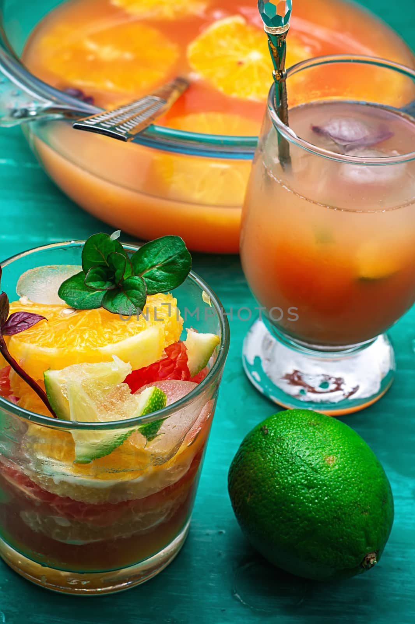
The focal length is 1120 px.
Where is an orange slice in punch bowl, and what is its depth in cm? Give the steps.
Pixel: (109, 58)
Edge pixels: (38, 53), (175, 63)
Apparent size = sqrt((175 - 38)^2 + (63 - 53)^2) = 137 px
Real size: about 7.4 cm
Depth = focal length * real size / apparent size = 1120 * 7.4 / 137 = 60.5 cm
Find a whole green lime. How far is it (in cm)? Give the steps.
Pixel: (311, 495)
Edge pixels: (256, 427), (368, 568)
Apparent size = sqrt((368 - 256)^2 + (568 - 427)^2) = 180 px
Real size: about 6.4 cm
Depth = focal length * real size / apparent size = 1120 * 6.4 / 180 = 39.8 cm
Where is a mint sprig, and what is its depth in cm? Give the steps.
Pixel: (125, 274)
Edge pixels: (58, 291), (190, 256)
Apparent size = sqrt((190 - 58)^2 + (291 - 256)^2) = 137 px
Real size: about 4.7 cm
Depth = focal length * real size / apparent size = 1120 * 4.7 / 137 = 38.4 cm
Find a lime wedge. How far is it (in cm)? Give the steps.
Pixel: (111, 412)
Edge pixels: (72, 432), (166, 399)
Apparent size = sqrt((166 - 72)^2 + (432 - 399)^2) = 100 px
Real size: about 3.1 cm
Depth = focal length * real size / apparent size = 1120 * 3.1 / 100 = 34.7 cm
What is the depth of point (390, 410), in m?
0.49
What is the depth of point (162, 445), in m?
0.36
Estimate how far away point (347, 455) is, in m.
0.41
